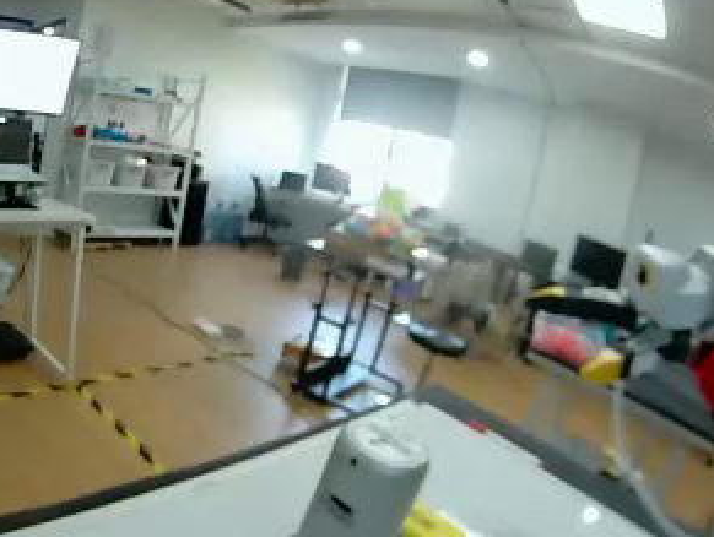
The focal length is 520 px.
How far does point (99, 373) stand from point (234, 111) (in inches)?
160.27

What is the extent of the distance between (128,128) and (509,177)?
3770 mm

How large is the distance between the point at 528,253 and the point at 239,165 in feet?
10.712

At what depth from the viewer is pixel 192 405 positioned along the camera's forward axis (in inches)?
83.38

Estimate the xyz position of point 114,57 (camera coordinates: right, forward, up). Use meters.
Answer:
(-2.152, 4.296, 2.103)

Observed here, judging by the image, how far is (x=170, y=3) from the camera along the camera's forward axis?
4.569 m

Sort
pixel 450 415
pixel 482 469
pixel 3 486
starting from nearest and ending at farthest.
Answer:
pixel 482 469 → pixel 450 415 → pixel 3 486

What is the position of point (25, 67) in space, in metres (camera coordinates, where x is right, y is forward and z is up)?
(-1.275, 1.711, 0.891)

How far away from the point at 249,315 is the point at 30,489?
2.296 meters

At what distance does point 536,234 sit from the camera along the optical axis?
4.987m

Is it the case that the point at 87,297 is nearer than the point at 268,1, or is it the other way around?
the point at 87,297

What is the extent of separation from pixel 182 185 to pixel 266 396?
10.359 feet

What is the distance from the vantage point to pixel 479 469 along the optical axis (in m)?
0.652

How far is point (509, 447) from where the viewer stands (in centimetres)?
74.8

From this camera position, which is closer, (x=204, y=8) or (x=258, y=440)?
(x=258, y=440)

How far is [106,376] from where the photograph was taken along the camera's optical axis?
2.109 metres

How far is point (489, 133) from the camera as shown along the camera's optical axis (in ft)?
16.991

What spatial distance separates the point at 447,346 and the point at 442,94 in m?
3.621

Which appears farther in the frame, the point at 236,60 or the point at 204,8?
the point at 236,60

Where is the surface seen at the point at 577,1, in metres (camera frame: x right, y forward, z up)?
(1.521, 2.805, 1.695)

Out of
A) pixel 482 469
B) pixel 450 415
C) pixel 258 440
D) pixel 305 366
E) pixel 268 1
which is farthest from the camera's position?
pixel 268 1

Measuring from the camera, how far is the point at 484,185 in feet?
17.129

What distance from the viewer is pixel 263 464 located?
522mm
